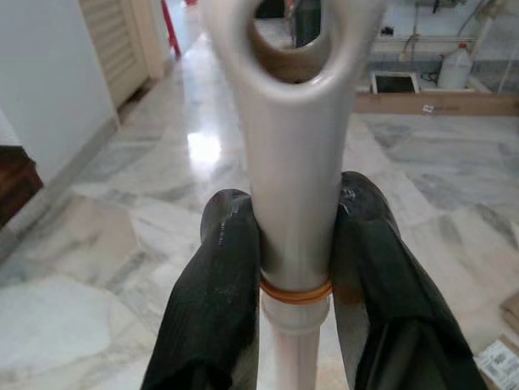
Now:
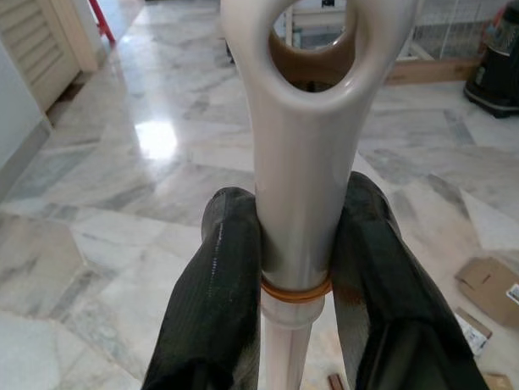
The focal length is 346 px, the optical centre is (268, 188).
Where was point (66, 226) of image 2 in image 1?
[125, 211]
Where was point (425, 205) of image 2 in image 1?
[472, 232]
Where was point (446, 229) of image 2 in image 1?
[493, 258]
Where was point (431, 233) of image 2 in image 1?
[476, 260]
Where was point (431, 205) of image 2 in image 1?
[478, 233]
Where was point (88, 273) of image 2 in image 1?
[141, 254]
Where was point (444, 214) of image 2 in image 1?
[491, 243]
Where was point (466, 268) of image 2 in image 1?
[512, 298]
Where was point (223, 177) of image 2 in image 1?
hidden
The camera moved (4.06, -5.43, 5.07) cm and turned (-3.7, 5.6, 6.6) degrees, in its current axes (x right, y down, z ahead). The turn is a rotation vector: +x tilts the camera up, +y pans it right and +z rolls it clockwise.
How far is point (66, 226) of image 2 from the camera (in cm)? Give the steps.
In image 1: (125, 211)
Lens distortion: small
Without the rotation = (125, 211) rotated by (3.7, -5.6, -6.6) degrees = (87, 208)
Parallax in x = 87 − 66 = 21 px
Pixels from centre = 87 − 268 = -181 px
Depth = (focal length × move right − pixels from centre × move ahead) ÷ parallax = (346 × 4.06 − (-181) × 5.07) ÷ 21 = (1404.76 − (-917.67)) ÷ 21 = 2322.43 ÷ 21 = 110.6 cm
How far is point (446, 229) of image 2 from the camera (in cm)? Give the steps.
In image 1: (493, 258)
Lens distortion: small
Without the rotation = (493, 258) rotated by (3.7, -5.6, -6.6) degrees = (451, 209)
Parallax in y = 209 − 229 = -20 px
Pixels from centre = 209 − 188 = 21 px
Depth = (focal length × move down − pixels from centre × move ahead) ÷ parallax = (346 × (-5.43) − 21 × 5.07) ÷ (-20) = (-1878.78 − 106.47) ÷ (-20) = -1985.25 ÷ (-20) = 99.3 cm
